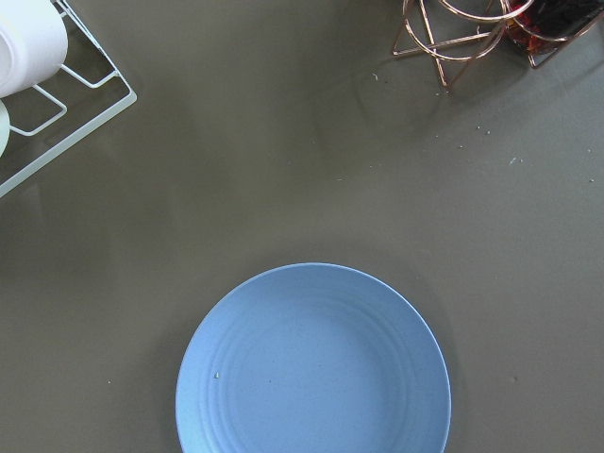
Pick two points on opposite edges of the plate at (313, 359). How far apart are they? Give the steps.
Actual size ≈ 21.4 cm
Opposite edges: (183, 358), (442, 358)
Apparent size = 442 - 183 = 259 px
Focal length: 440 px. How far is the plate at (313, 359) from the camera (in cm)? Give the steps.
Depth = focal length × actual size / apparent size = 440 × 21.4 / 259 = 36.4 cm
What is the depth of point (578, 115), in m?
0.416
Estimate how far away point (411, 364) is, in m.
0.376
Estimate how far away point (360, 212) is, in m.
0.404
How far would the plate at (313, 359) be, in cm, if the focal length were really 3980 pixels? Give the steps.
Depth = focal length × actual size / apparent size = 3980 × 21.4 / 259 = 328.8 cm
